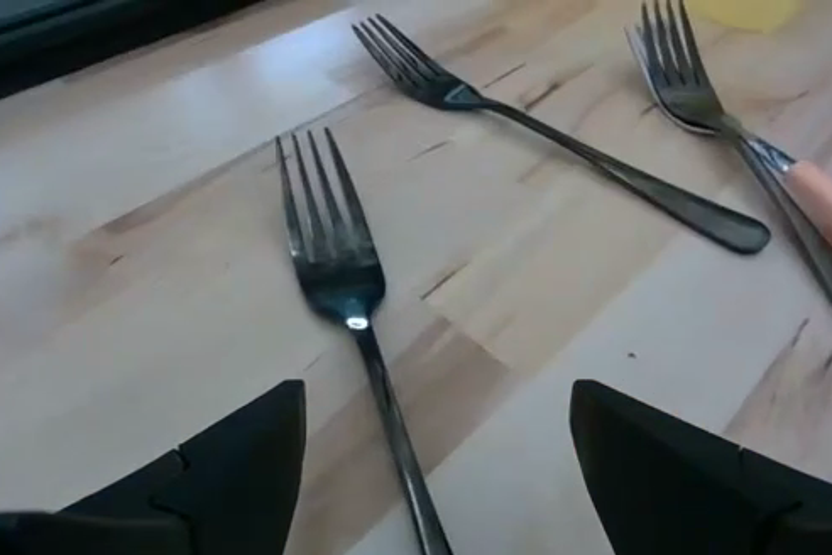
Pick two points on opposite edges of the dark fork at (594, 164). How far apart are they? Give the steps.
Real size ≈ 17.7 cm
Opposite edges: (357, 35), (755, 252)
Size in pixels = √((755 - 357)² + (252 - 35)²) = 453 px
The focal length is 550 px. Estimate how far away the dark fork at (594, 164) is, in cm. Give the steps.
Distance from the camera = focal length · real size / size in pixels = 550 · 17.7 / 453 = 21.5 cm
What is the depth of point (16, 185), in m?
0.189
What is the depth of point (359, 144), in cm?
20.5
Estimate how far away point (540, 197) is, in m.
0.189
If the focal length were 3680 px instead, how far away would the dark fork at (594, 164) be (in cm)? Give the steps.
Distance from the camera = focal length · real size / size in pixels = 3680 · 17.7 / 453 = 143.8 cm
